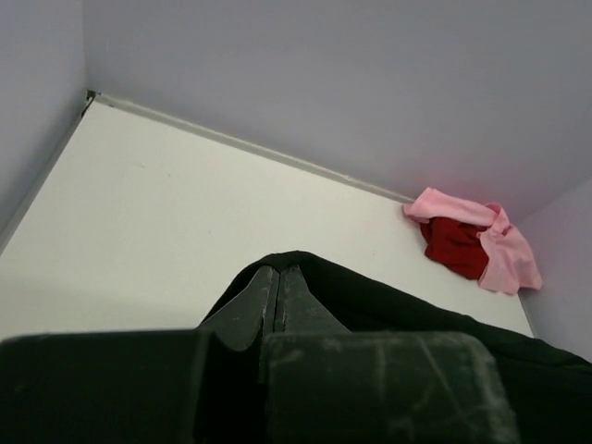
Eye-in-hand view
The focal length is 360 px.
**Question:** Which is more close to camera, the spot at 123,418 or the spot at 436,285?
**Answer:** The spot at 123,418

**Question:** whats closer to the camera the spot at 426,165 or the spot at 20,185
**Answer:** The spot at 20,185

**Question:** What depth does the camera see the spot at 388,259 at? No need to be exact. Don't use digits.
**Answer:** Eighty-three centimetres

**Question:** Of the spot at 352,207 and the spot at 158,255, which sits deeper in the scene?
**Answer:** The spot at 352,207

**Question:** Estimate the distance that separates the spot at 436,285 and the spot at 123,418. No need to be exact. Don't use digits.
**Answer:** Eighty-nine centimetres

**Question:** Estimate how far the spot at 158,255 lies from the spot at 20,185 in the physical scene. No need to be exact. Don't use digits.
**Answer:** Twenty-four centimetres

